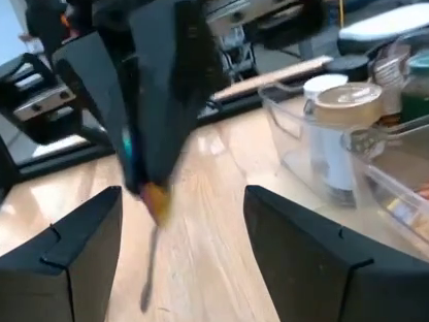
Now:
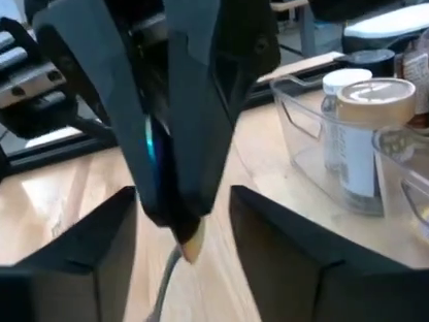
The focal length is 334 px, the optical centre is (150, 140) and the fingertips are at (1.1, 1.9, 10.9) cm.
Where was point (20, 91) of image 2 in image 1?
[38, 107]
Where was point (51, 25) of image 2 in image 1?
[65, 59]
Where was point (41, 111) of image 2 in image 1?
[54, 122]
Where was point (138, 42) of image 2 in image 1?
[129, 67]
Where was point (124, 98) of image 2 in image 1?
[116, 111]
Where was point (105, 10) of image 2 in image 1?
[103, 47]
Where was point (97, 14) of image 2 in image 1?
[97, 51]
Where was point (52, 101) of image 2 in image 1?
[62, 114]
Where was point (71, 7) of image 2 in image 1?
[80, 46]
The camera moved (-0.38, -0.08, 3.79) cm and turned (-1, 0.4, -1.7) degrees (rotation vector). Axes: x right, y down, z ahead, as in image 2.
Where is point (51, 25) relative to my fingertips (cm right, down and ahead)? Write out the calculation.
Match in image 1: (65, 59)
Lens distortion: small
With the camera's turn undone = (65, 59) rotated by (1, -0.4, 1.7) degrees = (65, 50)
Shift in y = 50 - 25 = 25 px
Pixels from centre = 50 - 140 = -90 px
Depth = (focal length * move down - pixels from centre * move ahead) / shift = (334 * (-0.08) - (-90) * 3.79) / 25 = (-26.72 - (-341.1)) / 25 = 314.38 / 25 = 12.6 cm
Right of the camera = (x - centre x) * depth / focal length = (51 - 150) * 12.6 / 334 = -3.7 cm
Down from the camera = (y - centre y) * depth / focal length = (25 - 140) * 12.6 / 334 = -4.3 cm
Offset = (right, down, depth) - fingertips = (-3.7, -4.3, 12.6) - (1.1, 1.9, 10.9) = (-4.8, -6.2, 1.7) cm
Is that point where the fingertips would close? no
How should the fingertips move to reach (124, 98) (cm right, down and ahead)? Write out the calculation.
Match in image 1: (116, 111)
Lens distortion: small
With the camera's turn undone = (116, 111) rotated by (1, -0.4, 1.7) degrees = (115, 104)
Shift in x = 115 - 124 = -9 px, too small to triangulate
Depth by eye: about 9.8 cm
Right of the camera = (x - centre x) * depth / focal length = (124 - 150) * 9.8 / 334 = -0.8 cm
Down from the camera = (y - centre y) * depth / focal length = (98 - 140) * 9.8 / 334 = -1.2 cm
Offset = (right, down, depth) - fingertips = (-0.8, -1.2, 9.8) - (1.1, 1.9, 10.9) = (-1.9, -3.1, -1.1) cm
Is that point where the fingertips would close? no
